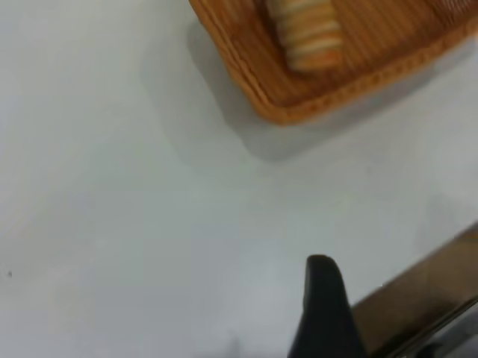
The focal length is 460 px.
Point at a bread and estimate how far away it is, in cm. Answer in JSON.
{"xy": [309, 30], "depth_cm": 47.0}
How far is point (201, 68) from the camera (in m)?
0.52
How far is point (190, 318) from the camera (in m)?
0.43
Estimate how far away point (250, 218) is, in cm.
46.3
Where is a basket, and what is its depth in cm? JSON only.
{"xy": [393, 36], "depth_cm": 53.0}
